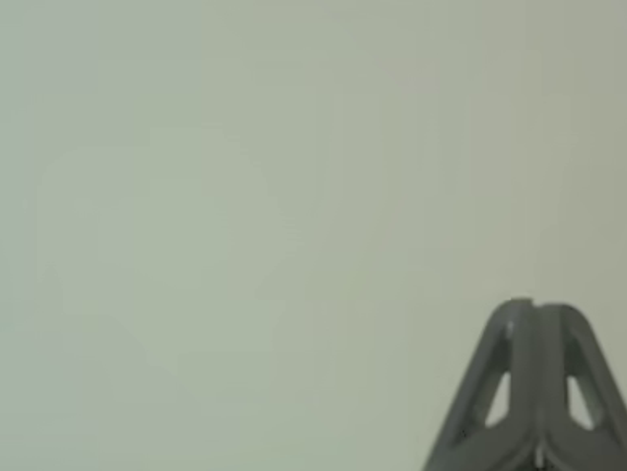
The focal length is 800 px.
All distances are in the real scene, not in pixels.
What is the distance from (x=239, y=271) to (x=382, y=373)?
0.197m

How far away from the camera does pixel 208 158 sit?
80.6cm

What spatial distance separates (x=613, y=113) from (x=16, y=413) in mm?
745

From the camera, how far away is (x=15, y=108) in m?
0.807

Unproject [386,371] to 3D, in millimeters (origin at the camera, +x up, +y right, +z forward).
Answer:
(-156, 82, 902)

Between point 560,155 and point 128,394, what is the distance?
1.826 ft

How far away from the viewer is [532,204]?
77.5 cm

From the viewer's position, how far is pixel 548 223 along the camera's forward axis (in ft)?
2.568

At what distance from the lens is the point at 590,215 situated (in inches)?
30.30

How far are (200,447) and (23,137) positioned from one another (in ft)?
1.333

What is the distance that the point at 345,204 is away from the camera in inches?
31.81

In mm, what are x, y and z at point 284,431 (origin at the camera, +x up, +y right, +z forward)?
(-233, -32, 964)

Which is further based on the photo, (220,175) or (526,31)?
(220,175)

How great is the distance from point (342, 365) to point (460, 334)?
0.140 m

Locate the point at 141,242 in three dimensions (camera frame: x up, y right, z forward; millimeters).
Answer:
(-9, -168, 862)

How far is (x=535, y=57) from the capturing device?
0.705m

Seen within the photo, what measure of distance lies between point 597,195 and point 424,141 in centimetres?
18.3

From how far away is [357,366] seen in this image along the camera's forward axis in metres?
0.905

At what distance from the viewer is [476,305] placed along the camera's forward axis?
83.1cm
